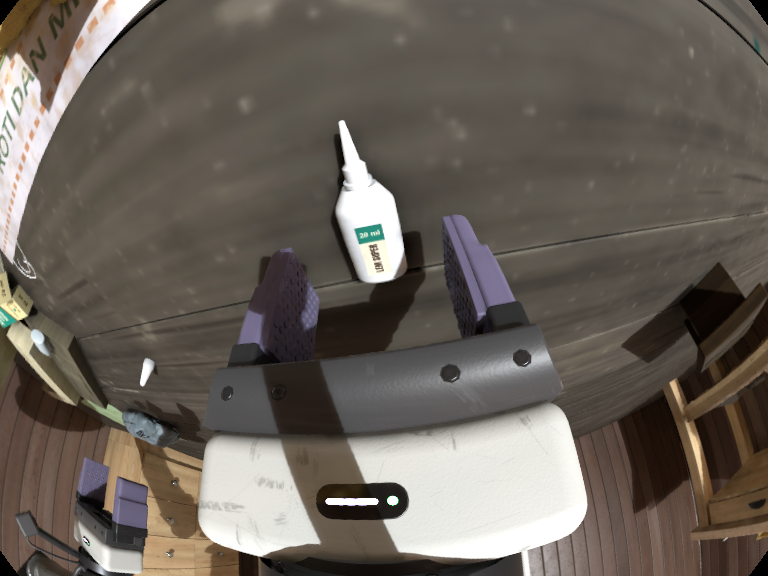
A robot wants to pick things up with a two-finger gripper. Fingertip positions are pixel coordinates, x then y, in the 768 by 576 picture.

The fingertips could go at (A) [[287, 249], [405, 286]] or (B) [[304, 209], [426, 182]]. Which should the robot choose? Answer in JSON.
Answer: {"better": "B", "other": "slips"}

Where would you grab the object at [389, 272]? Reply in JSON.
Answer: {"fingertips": [[316, 211], [416, 192]]}

